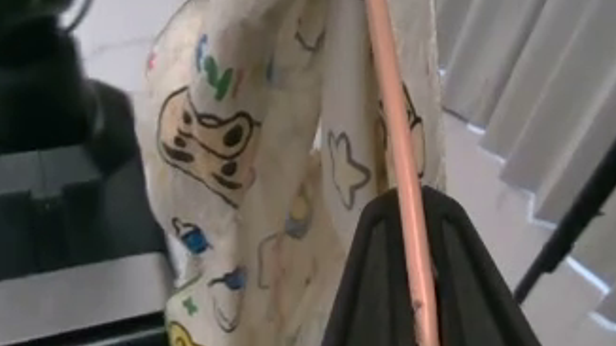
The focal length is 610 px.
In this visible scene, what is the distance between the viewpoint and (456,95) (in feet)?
7.009

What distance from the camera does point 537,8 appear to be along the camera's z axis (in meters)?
1.826

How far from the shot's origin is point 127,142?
20.54 inches

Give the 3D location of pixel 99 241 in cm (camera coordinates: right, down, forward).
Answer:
(-15.0, 5.0, 44.9)

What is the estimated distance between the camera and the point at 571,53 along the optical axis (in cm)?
169.0

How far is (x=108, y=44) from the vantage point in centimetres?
206.1

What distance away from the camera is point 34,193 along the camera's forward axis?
470 millimetres

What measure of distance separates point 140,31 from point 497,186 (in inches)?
51.50

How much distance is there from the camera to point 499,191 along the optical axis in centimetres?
191.7

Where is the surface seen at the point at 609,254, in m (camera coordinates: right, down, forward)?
(0.843, 0.226, 1.632)

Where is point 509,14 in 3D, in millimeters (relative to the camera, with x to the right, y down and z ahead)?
(645, -508, 1949)

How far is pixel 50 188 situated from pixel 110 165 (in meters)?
0.050

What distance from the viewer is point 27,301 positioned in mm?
402

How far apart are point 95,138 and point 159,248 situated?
11.6 centimetres

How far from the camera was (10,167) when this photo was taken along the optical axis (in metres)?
0.476
